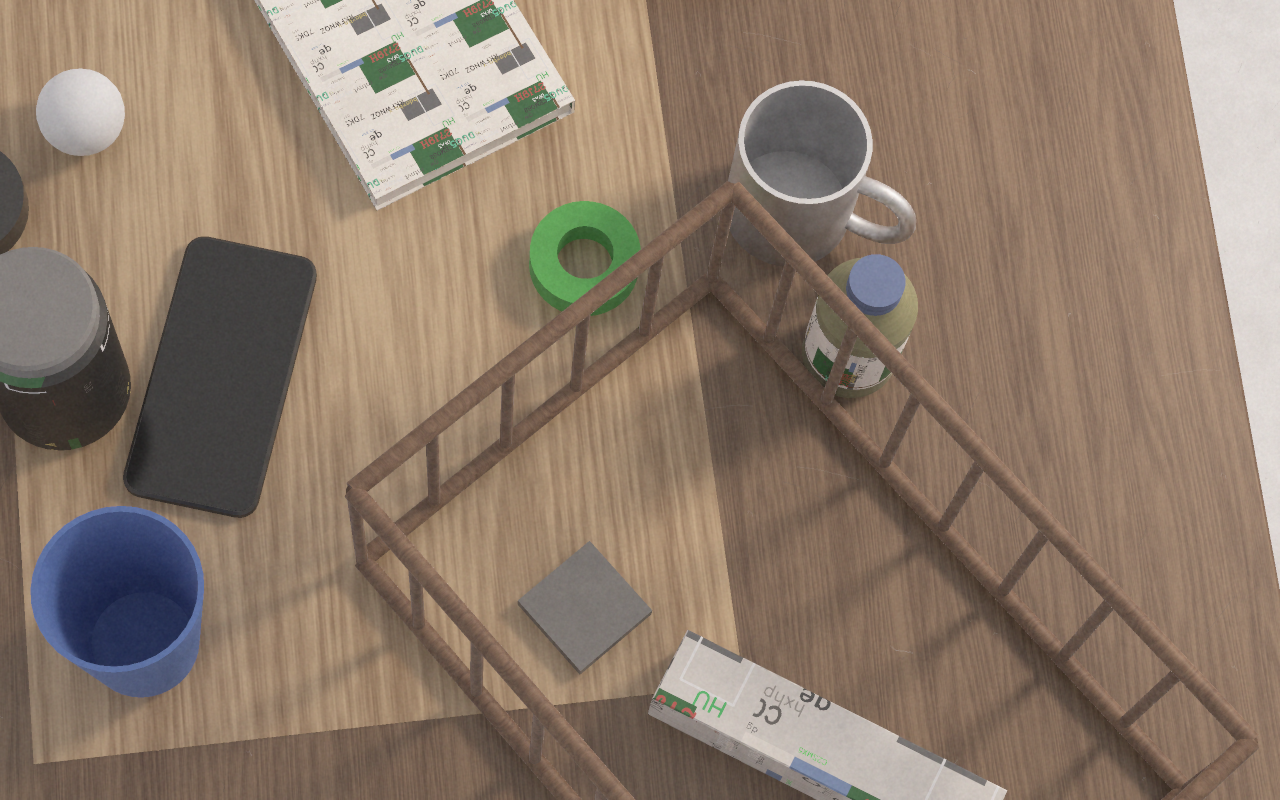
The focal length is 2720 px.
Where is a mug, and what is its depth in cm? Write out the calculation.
Location: (810, 163)
Endpoints: (761, 203), (871, 146)
Span in the image = √((871 - 761)² + (203 - 146)²) = 124 px
Physical span ≈ 7.1 cm
Depth = focal length × physical span / span in the image = 2720 × 7.1 / 124 = 155.7 cm
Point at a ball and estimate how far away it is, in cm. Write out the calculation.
Location: (80, 112)
Endpoints: (36, 112), (124, 112)
Span in the image = 124 - 36 = 88 px
Physical span ≈ 4.8 cm
Depth = focal length × physical span / span in the image = 2720 × 4.8 / 88 = 148.4 cm
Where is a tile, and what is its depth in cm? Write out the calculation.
Location: (584, 607)
Endpoints: (553, 571), (616, 643)
Span in the image = √((616 - 553)² + (643 - 571)²) = 96 px
Physical span ≈ 5.2 cm
Depth = focal length × physical span / span in the image = 2720 × 5.2 / 96 = 147.3 cm
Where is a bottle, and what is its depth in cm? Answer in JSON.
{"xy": [879, 305], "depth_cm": 143.2}
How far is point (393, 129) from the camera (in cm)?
155.1
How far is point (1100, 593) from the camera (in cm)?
136.1
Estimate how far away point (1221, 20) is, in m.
2.582
